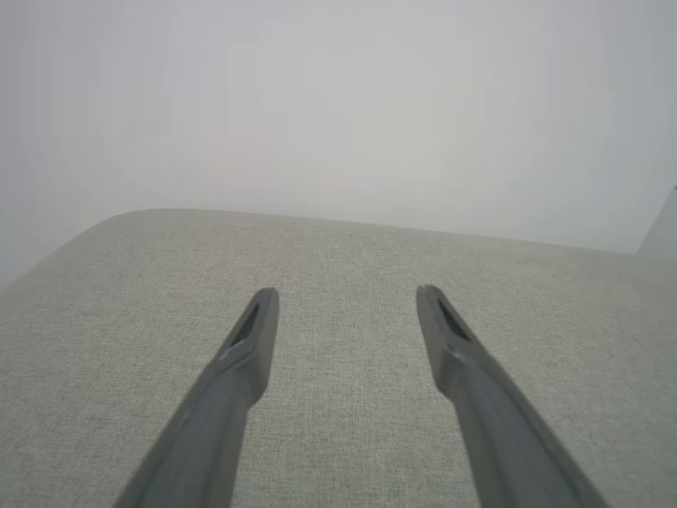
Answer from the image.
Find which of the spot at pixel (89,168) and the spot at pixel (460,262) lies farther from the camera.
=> The spot at pixel (89,168)
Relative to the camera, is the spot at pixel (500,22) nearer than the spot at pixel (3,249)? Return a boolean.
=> True
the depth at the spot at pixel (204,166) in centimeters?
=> 65.6cm
